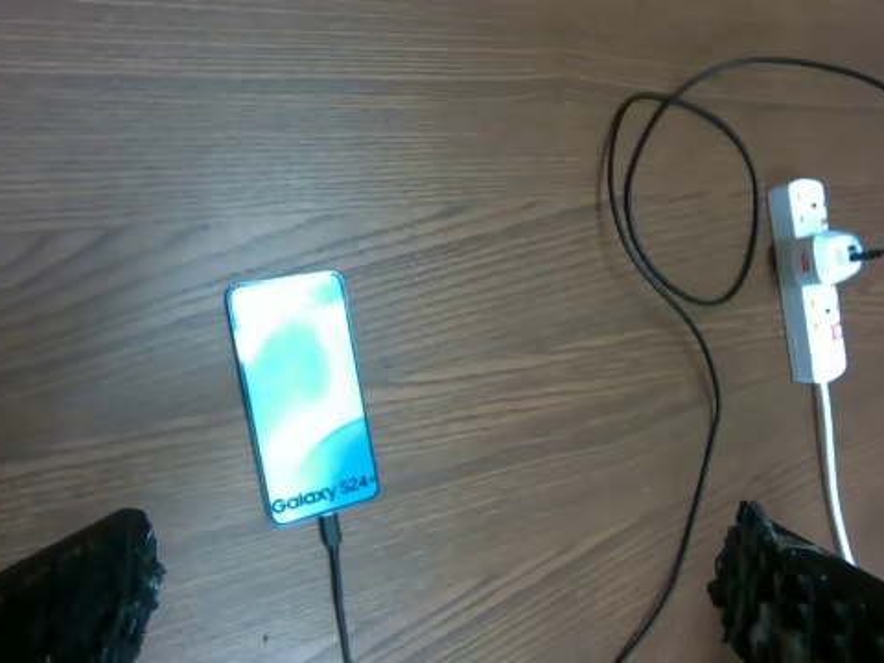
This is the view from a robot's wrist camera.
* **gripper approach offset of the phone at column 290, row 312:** 11 in
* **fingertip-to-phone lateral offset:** 4 in to the left
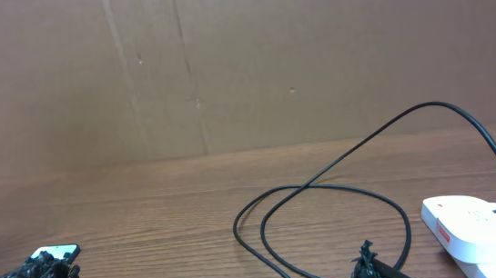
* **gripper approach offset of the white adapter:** 6 in
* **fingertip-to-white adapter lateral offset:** 9 in to the right
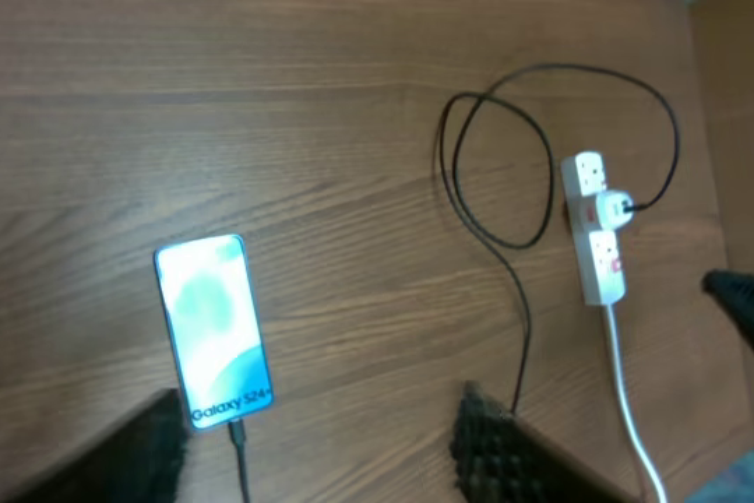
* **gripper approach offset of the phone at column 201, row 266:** 11 in
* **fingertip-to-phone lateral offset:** 4 in to the left
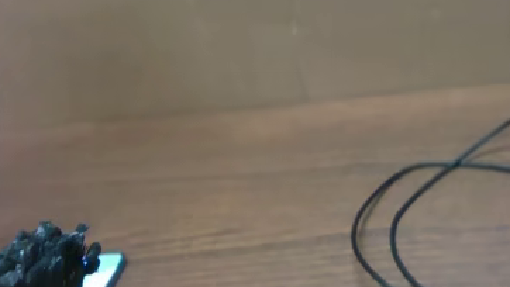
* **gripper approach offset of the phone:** 11 in
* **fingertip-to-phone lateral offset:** 8 in to the left
